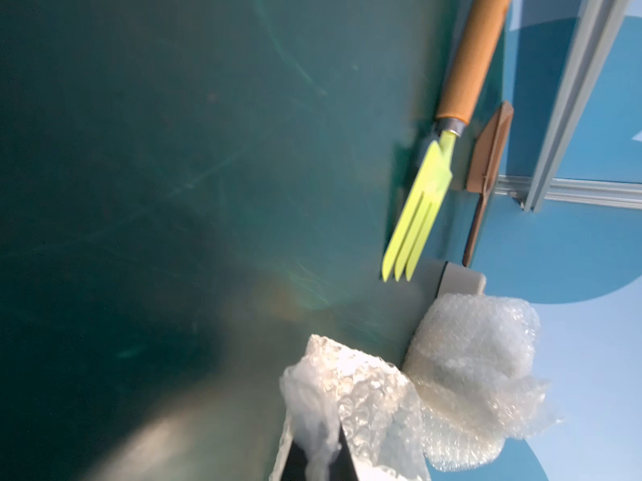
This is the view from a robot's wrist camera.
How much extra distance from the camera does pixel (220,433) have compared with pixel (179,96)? 0.034 m.
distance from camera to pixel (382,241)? 0.162 m.
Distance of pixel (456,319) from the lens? 0.281 m.
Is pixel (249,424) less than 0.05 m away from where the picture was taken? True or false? False.
